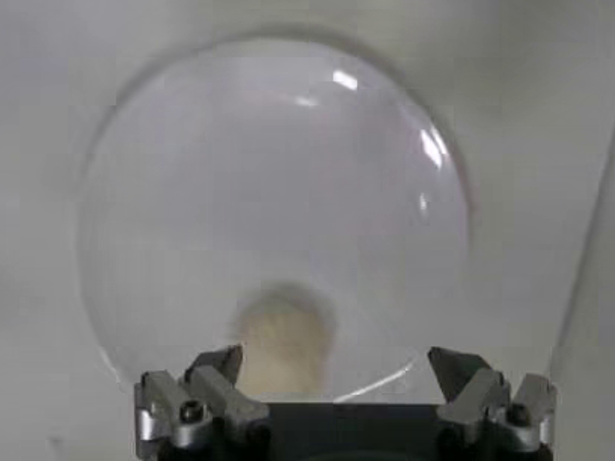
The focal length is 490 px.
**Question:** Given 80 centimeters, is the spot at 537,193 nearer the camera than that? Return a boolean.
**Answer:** true

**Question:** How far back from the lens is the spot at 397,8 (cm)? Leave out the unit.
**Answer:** 41.3

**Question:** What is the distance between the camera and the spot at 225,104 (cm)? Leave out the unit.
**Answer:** 37.9

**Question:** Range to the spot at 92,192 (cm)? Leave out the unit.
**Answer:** 37.2

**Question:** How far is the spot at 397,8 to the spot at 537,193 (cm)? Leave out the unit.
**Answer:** 20.6

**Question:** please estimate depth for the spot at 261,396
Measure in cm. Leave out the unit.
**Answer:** 40.7

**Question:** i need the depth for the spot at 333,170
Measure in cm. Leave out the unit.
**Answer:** 40.6

